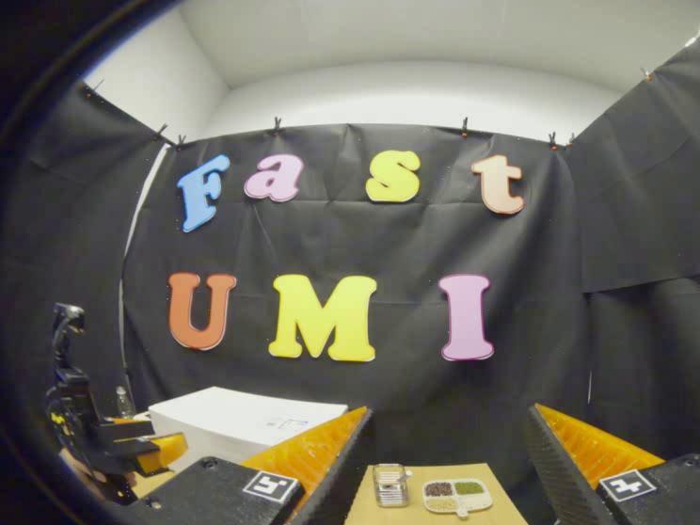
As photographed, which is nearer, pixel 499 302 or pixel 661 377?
pixel 661 377

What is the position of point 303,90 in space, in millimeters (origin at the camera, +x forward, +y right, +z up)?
(1273, -308, 965)

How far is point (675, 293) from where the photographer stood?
0.370 metres

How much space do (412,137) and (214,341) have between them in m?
1.142

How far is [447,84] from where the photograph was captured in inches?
49.44

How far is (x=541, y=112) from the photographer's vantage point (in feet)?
3.478

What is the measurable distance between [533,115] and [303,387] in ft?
5.311

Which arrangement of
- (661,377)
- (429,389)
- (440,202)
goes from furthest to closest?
(440,202) > (429,389) > (661,377)

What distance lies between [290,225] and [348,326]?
0.460 m

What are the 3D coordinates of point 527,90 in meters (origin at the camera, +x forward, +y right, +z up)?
(1.130, 0.812, 1.074)

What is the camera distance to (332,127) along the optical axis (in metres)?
1.186

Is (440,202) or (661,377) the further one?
(440,202)

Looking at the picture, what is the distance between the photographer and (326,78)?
4.345 ft

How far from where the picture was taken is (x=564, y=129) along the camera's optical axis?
3.277ft

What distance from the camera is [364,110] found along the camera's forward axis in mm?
1264

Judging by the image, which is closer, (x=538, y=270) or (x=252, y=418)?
(x=252, y=418)

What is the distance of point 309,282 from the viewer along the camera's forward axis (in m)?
1.018

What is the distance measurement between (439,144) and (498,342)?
34.64 inches

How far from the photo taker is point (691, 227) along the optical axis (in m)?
0.328

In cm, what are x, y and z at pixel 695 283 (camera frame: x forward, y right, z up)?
(30.7, 71.2, -2.3)

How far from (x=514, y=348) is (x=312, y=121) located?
1.335m

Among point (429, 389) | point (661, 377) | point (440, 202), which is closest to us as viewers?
point (661, 377)

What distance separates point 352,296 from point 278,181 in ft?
1.947
